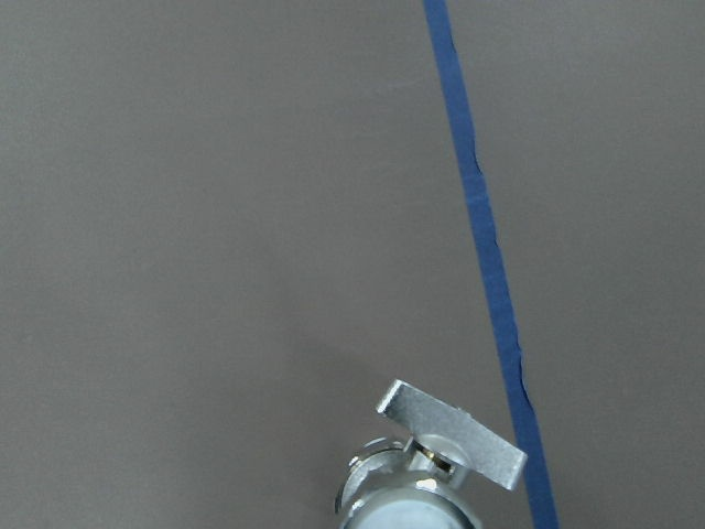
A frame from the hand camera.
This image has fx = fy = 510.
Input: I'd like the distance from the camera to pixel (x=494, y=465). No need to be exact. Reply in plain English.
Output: The distance from the camera to pixel (x=494, y=465) is 16cm.
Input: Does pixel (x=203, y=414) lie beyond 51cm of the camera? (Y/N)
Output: N
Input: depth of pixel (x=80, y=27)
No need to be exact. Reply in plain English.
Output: The depth of pixel (x=80, y=27) is 23cm.
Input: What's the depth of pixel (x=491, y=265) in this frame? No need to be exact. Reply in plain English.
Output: From where the picture was taken, pixel (x=491, y=265) is about 22cm away.
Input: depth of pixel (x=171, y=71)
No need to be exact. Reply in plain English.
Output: In camera coordinates, pixel (x=171, y=71) has a depth of 23cm.
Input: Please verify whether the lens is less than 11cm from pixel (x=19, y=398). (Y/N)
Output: N
